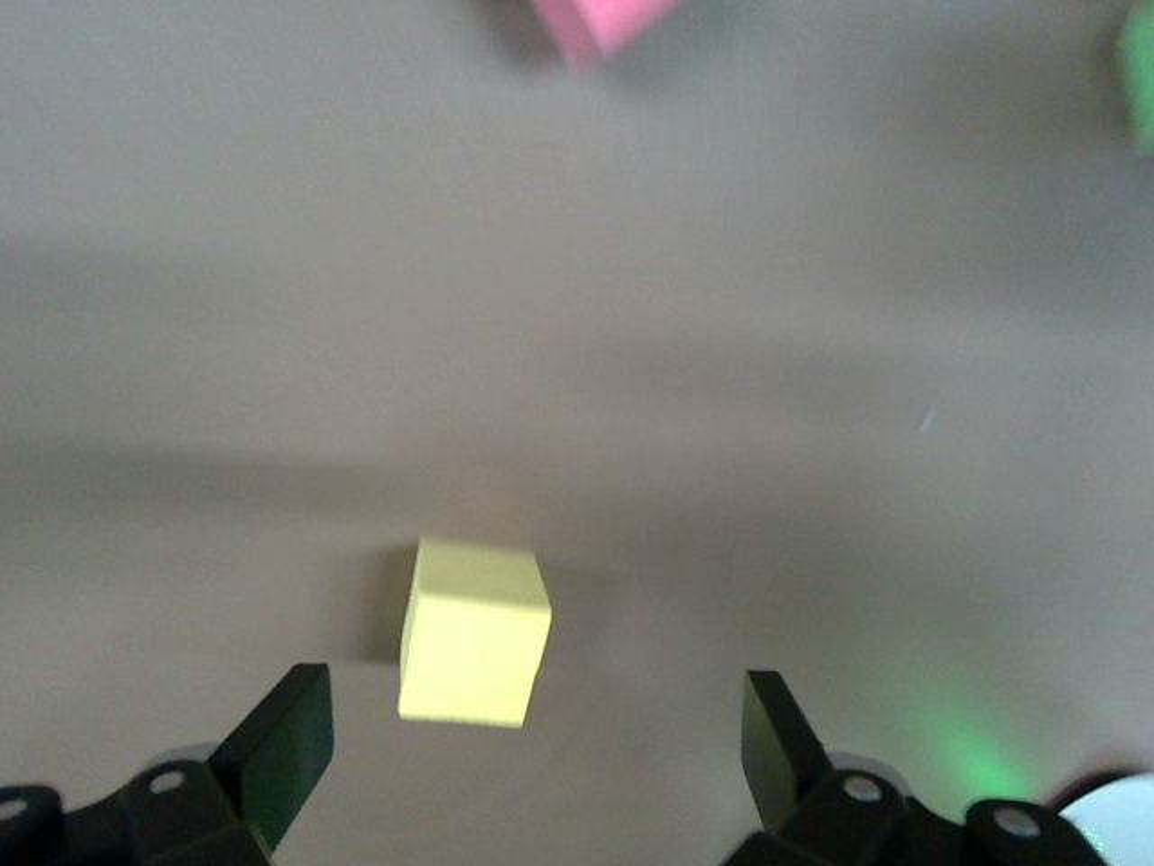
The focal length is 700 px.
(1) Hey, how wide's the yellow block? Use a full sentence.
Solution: Side to side, the width of the yellow block is about 6 cm.
